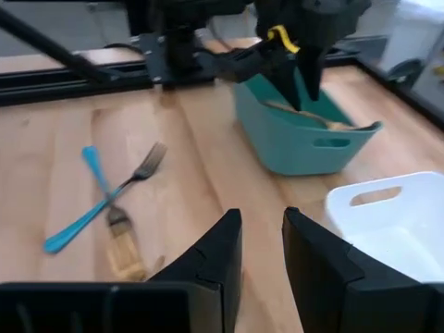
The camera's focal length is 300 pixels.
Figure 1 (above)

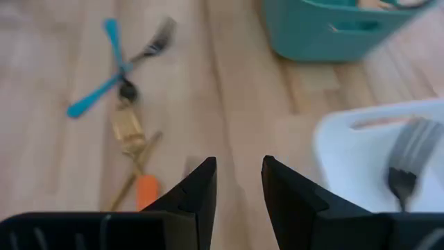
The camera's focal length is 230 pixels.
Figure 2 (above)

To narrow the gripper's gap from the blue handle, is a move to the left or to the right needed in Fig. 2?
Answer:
left
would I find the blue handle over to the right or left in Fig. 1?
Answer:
left
